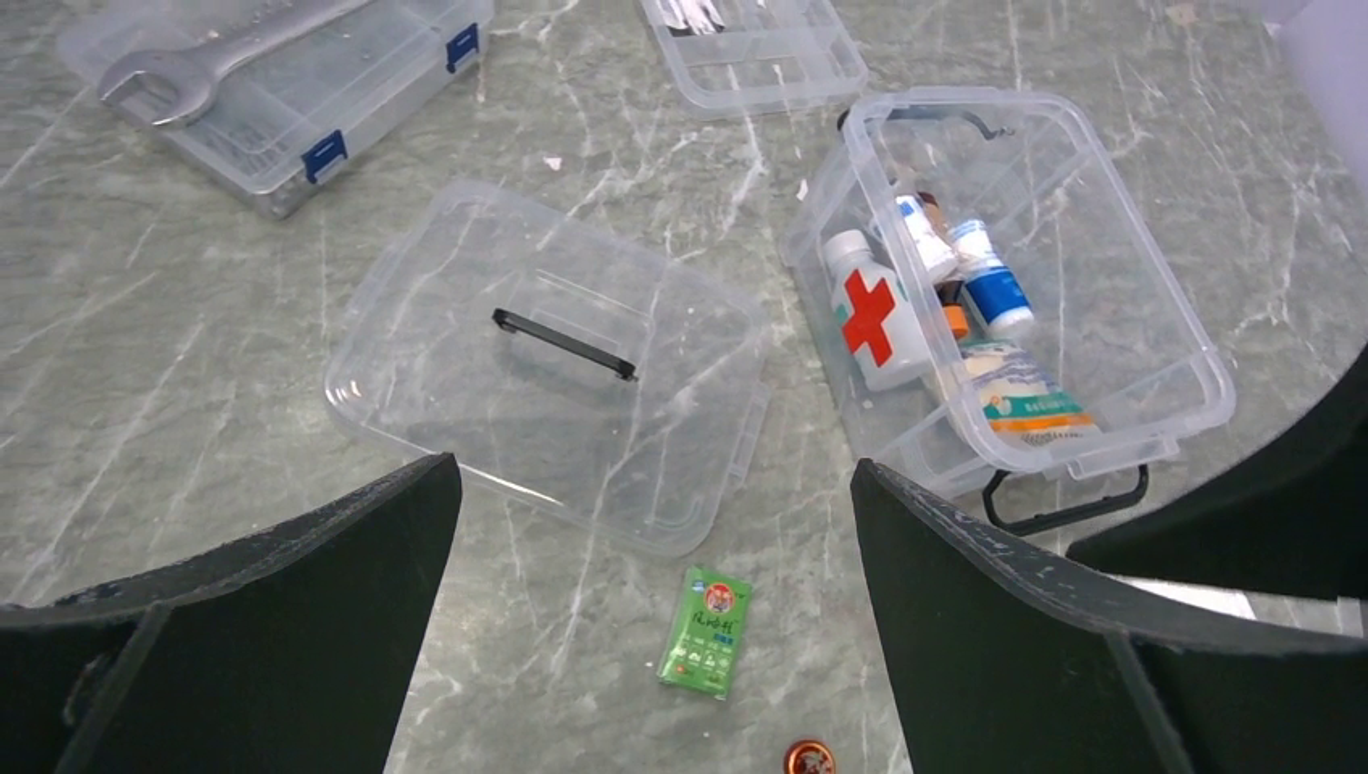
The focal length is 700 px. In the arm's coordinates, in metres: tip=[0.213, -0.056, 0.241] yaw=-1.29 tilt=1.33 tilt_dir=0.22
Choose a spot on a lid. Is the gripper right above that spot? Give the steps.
Lid: pixel (610, 442)
Spot straight below the gripper: (556, 613)
Offset right in the image ≈ 0.022 m
Offset up in the image ≈ 0.095 m
Image right, in the arm's axes = (cos(yaw), sin(yaw)) = (cos(-1.29), sin(-1.29)) = (0.277, -0.961)
Image up, in the arm's axes = (-sin(yaw), cos(yaw)) = (0.961, 0.277)
Move = offset right × image right + offset up × image up = 0.022 × (0.277, -0.961) + 0.095 × (0.961, 0.277) = (0.097, 0.005) m
New position = tip + move = (0.213, -0.056) + (0.097, 0.005) = (0.310, -0.051) m
Length of the move = √(0.097² + 0.005²) = 0.097 m
Lined up (within 0.02 m)? 0.097 ≥ 0.02, so no
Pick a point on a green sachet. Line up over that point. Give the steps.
Green sachet: pixel (715, 600)
Spot straight below the gripper: (556, 613)
Offset right in the image ≈ 0.078 m
Offset up in the image ≈ 0.008 m
Image right, in the arm's axes = (cos(yaw), sin(yaw)) = (cos(-1.29), sin(-1.29)) = (0.277, -0.961)
Image up, in the arm's axes = (-sin(yaw), cos(yaw)) = (0.961, 0.277)
Move = offset right × image right + offset up × image up = 0.078 × (0.277, -0.961) + 0.008 × (0.961, 0.277) = (0.029, -0.073) m
New position = tip + move = (0.213, -0.056) + (0.029, -0.073) = (0.242, -0.129) m
Length of the move = √(0.029² + (-0.073)²) = 0.079 m
Already lined up (within 0.02 m)? 0.079 ≥ 0.02, so no
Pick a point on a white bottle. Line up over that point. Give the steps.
White bottle: pixel (881, 329)
Spot straight below the gripper: (556, 613)
Offset right in the image ≈ 0.158 m
Offset up in the image ≈ 0.149 m
Image right, in the arm's axes = (cos(yaw), sin(yaw)) = (cos(-1.29), sin(-1.29)) = (0.277, -0.961)
Image up, in the arm's axes = (-sin(yaw), cos(yaw)) = (0.961, 0.277)
Move = offset right × image right + offset up × image up = 0.158 × (0.277, -0.961) + 0.149 × (0.961, 0.277) = (0.187, -0.111) m
New position = tip + move = (0.213, -0.056) + (0.187, -0.111) = (0.400, -0.167) m
Length of the move = √(0.187² + (-0.111)²) = 0.217 m
Already lined up (within 0.02 m)? 0.217 ≥ 0.02, so no
